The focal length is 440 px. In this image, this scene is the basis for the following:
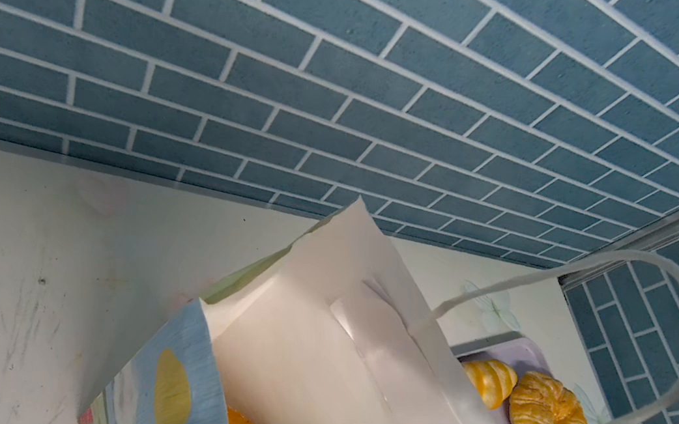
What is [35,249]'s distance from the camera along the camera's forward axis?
374mm

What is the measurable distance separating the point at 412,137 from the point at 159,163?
29.1 cm

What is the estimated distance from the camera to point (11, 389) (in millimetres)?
308

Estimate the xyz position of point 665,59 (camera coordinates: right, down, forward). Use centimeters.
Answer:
(32.1, -13.7, 50.5)

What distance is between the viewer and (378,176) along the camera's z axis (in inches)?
22.56

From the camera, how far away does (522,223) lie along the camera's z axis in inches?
29.23

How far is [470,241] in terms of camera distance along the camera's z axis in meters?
0.770

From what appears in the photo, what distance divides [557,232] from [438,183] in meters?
0.307

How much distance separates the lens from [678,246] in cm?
80.7

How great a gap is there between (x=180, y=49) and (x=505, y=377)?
54.2cm

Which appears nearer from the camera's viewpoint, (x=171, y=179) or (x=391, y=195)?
(x=171, y=179)

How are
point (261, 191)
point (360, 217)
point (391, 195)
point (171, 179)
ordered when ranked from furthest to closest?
point (391, 195), point (261, 191), point (171, 179), point (360, 217)

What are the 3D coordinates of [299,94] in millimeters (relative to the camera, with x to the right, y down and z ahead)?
(-44, -106, 448)

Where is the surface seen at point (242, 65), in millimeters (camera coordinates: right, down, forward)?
(-93, -123, 413)

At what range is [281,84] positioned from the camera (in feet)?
1.429

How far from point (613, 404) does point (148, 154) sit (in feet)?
2.861

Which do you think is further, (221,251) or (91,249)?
(221,251)

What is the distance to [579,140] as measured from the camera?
1.934ft

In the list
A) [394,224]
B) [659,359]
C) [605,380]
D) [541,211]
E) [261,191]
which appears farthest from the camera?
[605,380]

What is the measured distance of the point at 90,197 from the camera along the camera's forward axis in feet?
1.409

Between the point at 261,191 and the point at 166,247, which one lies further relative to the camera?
the point at 261,191

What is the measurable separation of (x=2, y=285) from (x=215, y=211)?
0.226m

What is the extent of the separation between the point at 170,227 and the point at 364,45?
262mm
